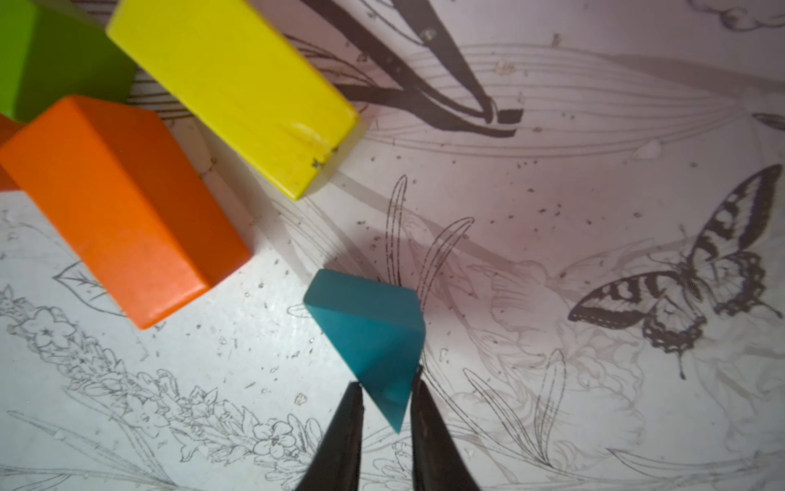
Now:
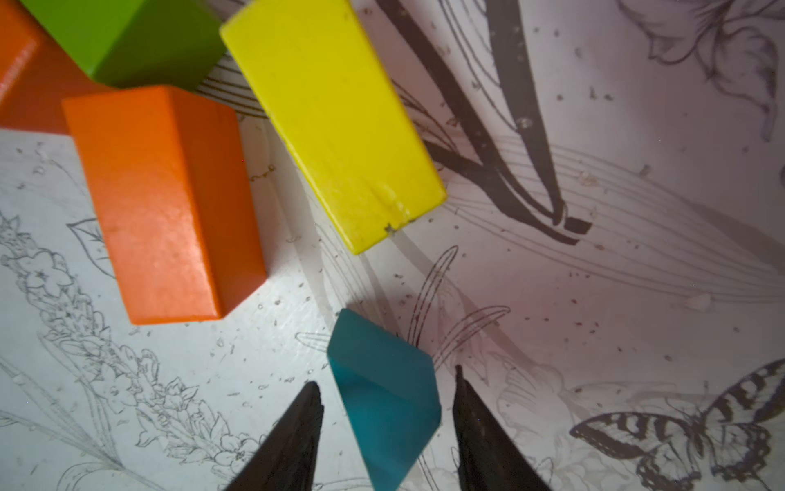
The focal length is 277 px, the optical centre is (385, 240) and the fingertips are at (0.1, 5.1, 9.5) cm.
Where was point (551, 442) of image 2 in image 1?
[554, 333]
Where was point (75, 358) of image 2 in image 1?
[101, 398]
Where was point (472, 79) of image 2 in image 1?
[366, 9]
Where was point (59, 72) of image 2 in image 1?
out of view
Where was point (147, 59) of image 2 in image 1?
[60, 87]
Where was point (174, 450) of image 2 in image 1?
[216, 455]
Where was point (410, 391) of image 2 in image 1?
[395, 320]
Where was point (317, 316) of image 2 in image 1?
[300, 286]
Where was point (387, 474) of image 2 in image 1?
[395, 404]
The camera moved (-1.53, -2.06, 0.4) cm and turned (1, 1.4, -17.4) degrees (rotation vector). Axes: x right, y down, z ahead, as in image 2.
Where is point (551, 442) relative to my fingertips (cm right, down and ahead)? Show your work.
In image 1: (554, 333)
Lens distortion: small, but non-square pixels can throw off triangulation
Estimated depth ≈ 11.9 cm
Right of the camera ≈ 7.2 cm
Down from the camera ≈ 8.1 cm
Offset = (right, down, depth) − fingertips = (7.2, 8.1, 11.9) − (0.1, 5.1, 9.5) = (7.1, 3.0, 2.4) cm
Between the fingers? no
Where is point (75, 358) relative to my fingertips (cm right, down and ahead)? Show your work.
In image 1: (101, 398)
Lens distortion: small
Corrected for the turn = (101, 398) rotated by (-1, -1.4, 17.4) degrees = (48, 312)
Parallax in y = 312 − 358 = -46 px
Pixels from centre = 312 − 240 = 72 px
Depth = (focal length × move down − pixels from centre × move ahead) ÷ parallax = (277 × (-2.06) − 72 × 0.4) ÷ (-46) = (-570.62 − 28.8) ÷ (-46) = -599.42 ÷ (-46) = 13.0 cm
Right of the camera ≈ -14.6 cm
Down from the camera ≈ 5.2 cm
Offset = (right, down, depth) − fingertips = (-14.6, 5.2, 13.0) − (0.1, 5.1, 9.5) = (-14.7, 0.1, 3.5) cm
Between the fingers? no
